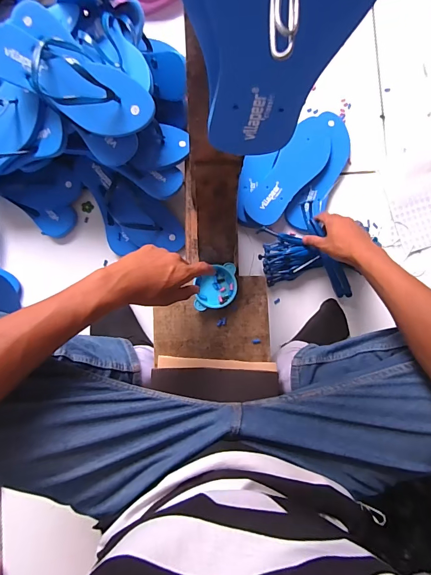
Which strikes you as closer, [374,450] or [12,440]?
[12,440]

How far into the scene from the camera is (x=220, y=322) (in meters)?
0.596

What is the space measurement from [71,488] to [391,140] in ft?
2.655

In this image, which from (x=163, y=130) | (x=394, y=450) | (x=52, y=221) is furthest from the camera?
(x=52, y=221)

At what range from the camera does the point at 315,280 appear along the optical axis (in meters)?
0.696

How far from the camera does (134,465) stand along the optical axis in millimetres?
403

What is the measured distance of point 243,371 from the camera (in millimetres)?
577

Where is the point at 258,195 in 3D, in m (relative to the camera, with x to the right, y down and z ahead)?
(0.082, -0.175, 0.678)

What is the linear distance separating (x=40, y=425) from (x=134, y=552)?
185 millimetres

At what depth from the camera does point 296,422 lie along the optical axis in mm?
427

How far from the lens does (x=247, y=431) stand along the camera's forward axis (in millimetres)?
416

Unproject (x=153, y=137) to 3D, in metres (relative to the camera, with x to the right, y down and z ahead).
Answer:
(-0.109, -0.262, 0.623)

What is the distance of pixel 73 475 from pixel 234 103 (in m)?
0.395

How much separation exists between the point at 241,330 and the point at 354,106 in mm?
520

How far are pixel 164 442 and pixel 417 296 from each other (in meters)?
0.346

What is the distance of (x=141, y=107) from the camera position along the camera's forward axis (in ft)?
1.700

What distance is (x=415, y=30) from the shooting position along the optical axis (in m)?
0.746

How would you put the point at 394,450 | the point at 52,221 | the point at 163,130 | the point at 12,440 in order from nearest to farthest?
the point at 12,440, the point at 394,450, the point at 163,130, the point at 52,221

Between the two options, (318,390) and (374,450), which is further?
(318,390)

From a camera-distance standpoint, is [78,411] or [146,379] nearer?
[78,411]

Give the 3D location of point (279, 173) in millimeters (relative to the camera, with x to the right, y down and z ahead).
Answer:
(123, -219, 683)

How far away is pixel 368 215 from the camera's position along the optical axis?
71.3 centimetres

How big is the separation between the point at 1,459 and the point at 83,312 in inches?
6.54
